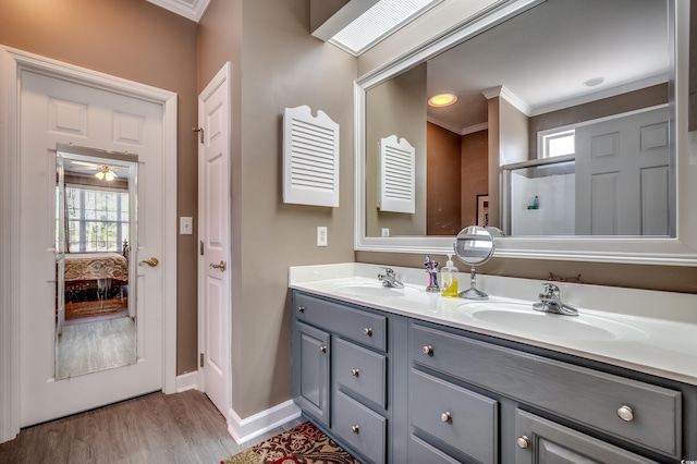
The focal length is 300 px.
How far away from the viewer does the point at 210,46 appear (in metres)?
2.06

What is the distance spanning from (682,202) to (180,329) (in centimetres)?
275

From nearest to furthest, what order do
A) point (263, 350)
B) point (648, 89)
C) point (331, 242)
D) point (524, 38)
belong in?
1. point (648, 89)
2. point (524, 38)
3. point (263, 350)
4. point (331, 242)

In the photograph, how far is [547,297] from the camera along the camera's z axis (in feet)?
3.92

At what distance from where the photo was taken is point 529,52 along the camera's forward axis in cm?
144

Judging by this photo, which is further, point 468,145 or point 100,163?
point 100,163

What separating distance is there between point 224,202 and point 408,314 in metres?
1.28

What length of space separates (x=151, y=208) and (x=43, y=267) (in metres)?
0.65

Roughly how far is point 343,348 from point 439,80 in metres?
1.60

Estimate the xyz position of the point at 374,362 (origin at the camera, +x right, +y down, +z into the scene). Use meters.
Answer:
(0.11, 0.57, 1.32)

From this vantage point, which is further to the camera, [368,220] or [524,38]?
[368,220]

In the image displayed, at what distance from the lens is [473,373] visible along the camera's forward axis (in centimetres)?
99

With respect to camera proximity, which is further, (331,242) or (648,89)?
(331,242)

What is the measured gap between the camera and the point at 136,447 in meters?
1.59

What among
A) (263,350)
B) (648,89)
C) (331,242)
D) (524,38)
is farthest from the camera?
(331,242)

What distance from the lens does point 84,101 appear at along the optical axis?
1.89m

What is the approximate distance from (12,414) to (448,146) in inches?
111

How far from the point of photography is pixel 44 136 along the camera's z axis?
5.78 ft

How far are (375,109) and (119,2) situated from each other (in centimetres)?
180

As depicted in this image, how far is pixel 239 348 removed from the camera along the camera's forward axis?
5.52 feet

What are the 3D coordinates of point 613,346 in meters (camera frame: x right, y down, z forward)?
(0.69, 0.30, 0.78)

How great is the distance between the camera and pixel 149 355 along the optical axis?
2102 millimetres

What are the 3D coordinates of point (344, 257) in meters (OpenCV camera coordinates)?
(-0.03, 0.18, 2.17)
